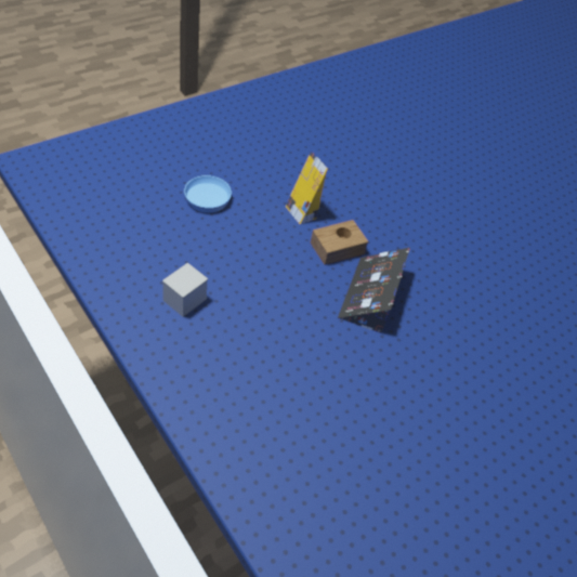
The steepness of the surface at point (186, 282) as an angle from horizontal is 0 degrees.
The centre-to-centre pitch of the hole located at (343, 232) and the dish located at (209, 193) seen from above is 23.3 cm.
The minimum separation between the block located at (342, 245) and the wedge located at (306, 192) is 4.2 cm.
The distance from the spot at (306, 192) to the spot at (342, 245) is 10.8 cm.
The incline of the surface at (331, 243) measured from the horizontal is 0 degrees.
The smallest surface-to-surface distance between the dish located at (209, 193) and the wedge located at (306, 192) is 9.3 cm.
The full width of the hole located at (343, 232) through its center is 2.5 cm.
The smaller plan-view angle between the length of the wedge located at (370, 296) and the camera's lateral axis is 71 degrees.
